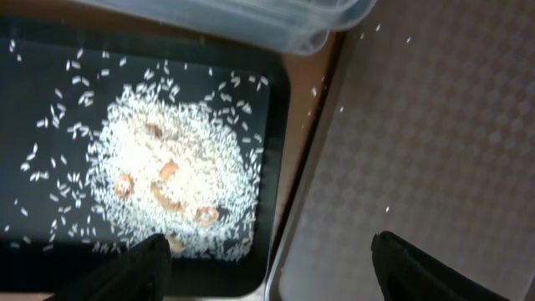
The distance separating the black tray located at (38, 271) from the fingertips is 23 cm.
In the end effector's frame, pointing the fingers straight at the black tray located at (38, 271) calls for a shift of 18 cm left and 11 cm down.
